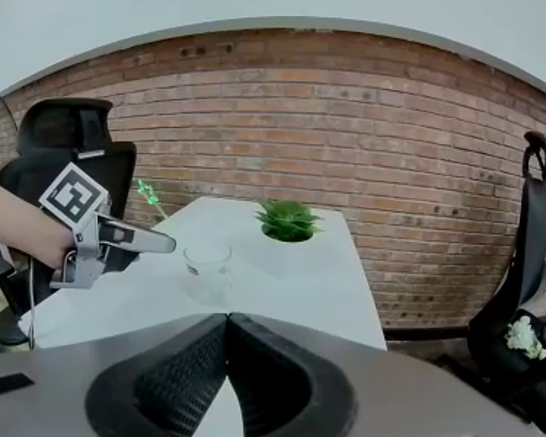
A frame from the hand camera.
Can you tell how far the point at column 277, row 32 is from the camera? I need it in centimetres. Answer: It's roughly 70.2 centimetres from the lens.
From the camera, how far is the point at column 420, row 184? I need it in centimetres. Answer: Somewhere near 88.3 centimetres.
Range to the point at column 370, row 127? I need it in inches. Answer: Approximately 32.2 inches.
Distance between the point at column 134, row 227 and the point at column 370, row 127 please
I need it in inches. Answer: It's about 34.7 inches.
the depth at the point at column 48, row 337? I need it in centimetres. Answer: The point at column 48, row 337 sits about 21.7 centimetres away.
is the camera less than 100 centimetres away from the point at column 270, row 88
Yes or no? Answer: Yes
